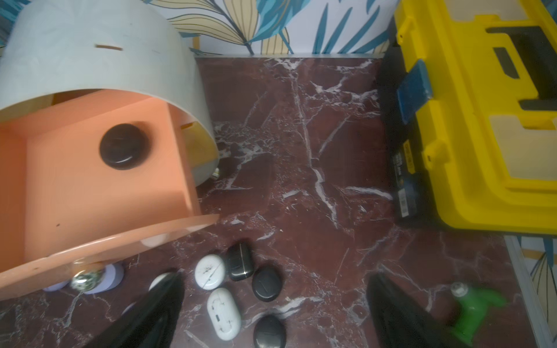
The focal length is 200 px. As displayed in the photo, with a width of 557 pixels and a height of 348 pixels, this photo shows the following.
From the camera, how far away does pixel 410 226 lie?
0.32 metres

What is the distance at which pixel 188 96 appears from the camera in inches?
9.60

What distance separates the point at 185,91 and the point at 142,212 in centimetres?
14.0

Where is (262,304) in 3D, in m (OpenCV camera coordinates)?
(-0.018, 0.202, 0.318)

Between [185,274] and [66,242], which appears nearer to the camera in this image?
[66,242]

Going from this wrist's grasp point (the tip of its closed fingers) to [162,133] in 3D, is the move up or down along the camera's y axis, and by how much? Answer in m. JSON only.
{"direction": "up", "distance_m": 0.092}

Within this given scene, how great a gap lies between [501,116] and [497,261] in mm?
248

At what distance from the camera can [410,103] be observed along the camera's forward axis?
287mm

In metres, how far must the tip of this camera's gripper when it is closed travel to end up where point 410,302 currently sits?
0.06

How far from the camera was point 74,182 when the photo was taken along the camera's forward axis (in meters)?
0.22

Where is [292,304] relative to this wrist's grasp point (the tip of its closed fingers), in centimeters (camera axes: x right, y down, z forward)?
(3.0, 14.9, 22.0)

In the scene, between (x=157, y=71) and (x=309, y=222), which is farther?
(x=309, y=222)

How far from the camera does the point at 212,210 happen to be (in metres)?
0.38

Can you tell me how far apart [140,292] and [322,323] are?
0.31 metres

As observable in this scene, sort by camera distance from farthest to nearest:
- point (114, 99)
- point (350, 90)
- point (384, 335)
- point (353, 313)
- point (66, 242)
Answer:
point (350, 90) → point (353, 313) → point (114, 99) → point (66, 242) → point (384, 335)

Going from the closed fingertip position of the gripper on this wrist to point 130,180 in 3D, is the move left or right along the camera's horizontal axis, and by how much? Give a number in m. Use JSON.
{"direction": "left", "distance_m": 0.158}

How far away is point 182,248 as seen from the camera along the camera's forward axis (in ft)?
1.18

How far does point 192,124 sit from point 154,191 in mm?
84

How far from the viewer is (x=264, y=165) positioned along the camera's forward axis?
0.41 m

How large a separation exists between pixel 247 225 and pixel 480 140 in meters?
0.33

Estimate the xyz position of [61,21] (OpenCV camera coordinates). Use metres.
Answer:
(-0.220, -0.146, 0.203)

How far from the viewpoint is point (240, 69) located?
1.663ft

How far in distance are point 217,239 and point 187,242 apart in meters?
0.06

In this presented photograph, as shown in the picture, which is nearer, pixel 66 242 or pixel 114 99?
pixel 66 242

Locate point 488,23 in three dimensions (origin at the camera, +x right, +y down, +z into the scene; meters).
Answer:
(0.287, -0.184, 0.260)

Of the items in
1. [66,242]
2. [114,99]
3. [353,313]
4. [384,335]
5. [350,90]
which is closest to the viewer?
[384,335]

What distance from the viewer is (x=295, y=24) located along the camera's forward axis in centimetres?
47.6
